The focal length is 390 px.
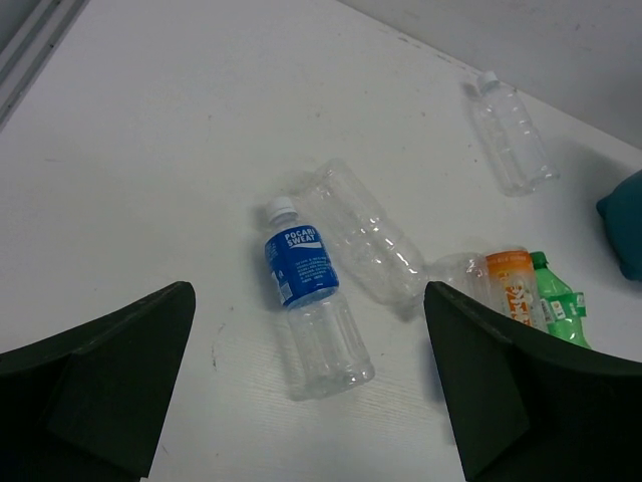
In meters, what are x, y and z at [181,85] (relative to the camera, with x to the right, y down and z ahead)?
(-0.169, -0.190, 0.461)

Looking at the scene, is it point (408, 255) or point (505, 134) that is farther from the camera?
point (505, 134)

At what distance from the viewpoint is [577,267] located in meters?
0.60

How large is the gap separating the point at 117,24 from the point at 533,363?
559mm

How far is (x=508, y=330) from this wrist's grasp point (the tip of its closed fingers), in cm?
7.5

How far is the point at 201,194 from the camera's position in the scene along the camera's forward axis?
42.4 centimetres

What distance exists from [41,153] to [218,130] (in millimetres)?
178

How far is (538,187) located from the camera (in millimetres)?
629

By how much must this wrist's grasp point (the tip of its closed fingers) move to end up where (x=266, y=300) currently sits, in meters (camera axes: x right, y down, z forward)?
(-0.054, 0.040, 0.259)

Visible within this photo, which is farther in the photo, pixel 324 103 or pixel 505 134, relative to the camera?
pixel 505 134

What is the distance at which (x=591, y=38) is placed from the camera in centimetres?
60.8

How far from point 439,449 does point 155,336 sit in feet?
1.31

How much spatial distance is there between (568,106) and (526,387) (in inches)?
32.62

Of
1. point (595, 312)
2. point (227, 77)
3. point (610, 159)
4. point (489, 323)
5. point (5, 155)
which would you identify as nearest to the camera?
point (489, 323)

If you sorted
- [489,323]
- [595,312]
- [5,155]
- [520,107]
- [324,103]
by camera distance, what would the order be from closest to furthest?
1. [489,323]
2. [5,155]
3. [324,103]
4. [595,312]
5. [520,107]

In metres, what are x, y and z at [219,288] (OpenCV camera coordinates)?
(-0.106, 0.043, 0.396)

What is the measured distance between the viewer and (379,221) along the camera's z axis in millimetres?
495

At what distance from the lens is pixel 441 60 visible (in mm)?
656

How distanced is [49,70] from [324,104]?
316mm

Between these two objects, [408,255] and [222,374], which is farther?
[408,255]

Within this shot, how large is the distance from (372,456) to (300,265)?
0.680 feet

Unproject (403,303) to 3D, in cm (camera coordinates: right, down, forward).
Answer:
(9.5, 6.8, 46.6)

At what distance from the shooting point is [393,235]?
0.49 meters

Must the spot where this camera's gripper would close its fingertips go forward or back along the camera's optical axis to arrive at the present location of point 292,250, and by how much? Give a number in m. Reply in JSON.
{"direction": "forward", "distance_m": 0.229}

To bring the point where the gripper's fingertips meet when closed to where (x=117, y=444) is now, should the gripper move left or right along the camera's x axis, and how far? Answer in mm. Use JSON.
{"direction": "left", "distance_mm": 45}

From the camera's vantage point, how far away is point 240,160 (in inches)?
17.91

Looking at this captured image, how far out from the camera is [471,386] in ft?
0.34
